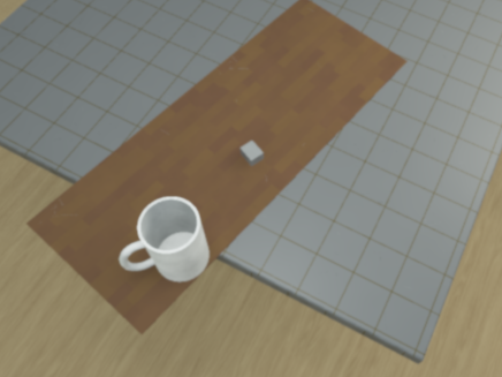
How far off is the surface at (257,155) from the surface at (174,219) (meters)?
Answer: 0.170 meters.
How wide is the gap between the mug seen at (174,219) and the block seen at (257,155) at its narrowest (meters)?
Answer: 0.138 meters.
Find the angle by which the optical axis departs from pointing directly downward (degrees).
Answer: 28 deg.
